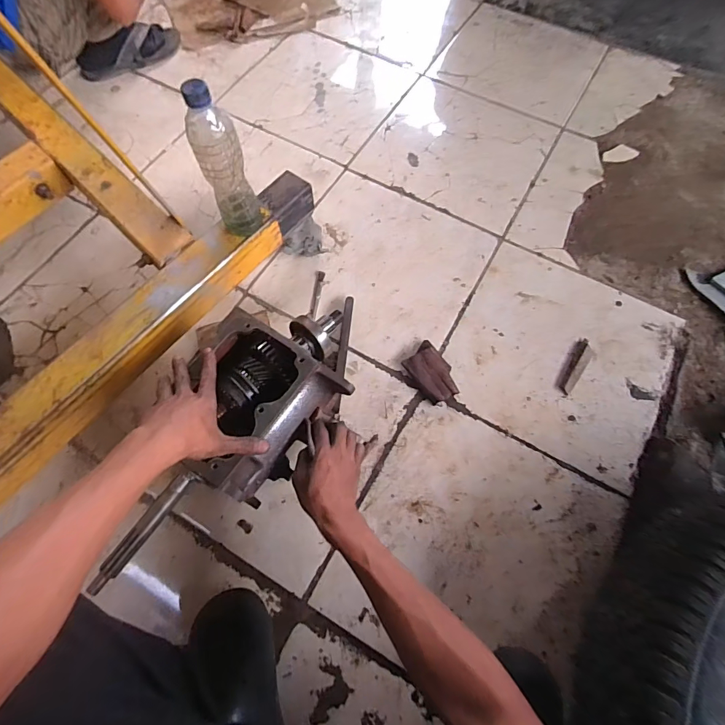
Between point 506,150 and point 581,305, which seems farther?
point 506,150

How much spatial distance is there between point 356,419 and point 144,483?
0.42 meters

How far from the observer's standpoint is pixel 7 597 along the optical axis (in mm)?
255

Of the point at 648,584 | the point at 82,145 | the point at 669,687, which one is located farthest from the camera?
the point at 82,145

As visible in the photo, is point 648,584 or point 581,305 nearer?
point 648,584

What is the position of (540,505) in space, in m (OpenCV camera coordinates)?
(0.299, 0.241, 0.687)

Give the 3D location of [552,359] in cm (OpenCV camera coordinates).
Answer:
(35.8, -0.6, 77.4)

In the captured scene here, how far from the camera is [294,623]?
616 millimetres

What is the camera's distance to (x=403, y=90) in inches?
42.04

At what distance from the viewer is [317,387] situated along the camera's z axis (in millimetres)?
574

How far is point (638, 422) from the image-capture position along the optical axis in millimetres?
742

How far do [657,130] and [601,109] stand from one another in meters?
0.17

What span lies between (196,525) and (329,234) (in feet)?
2.04

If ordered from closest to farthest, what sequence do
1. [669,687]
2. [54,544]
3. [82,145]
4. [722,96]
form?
[54,544]
[669,687]
[82,145]
[722,96]

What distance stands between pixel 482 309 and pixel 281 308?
0.41 meters

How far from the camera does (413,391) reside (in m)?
0.76

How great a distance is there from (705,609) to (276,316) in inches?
29.72

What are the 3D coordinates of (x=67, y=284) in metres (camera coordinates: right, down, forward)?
(-0.600, -0.160, 0.834)

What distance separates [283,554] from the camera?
652mm

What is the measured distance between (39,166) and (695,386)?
1277mm

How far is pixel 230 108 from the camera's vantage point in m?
1.02

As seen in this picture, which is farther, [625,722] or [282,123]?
[282,123]

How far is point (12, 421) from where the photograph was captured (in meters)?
0.56
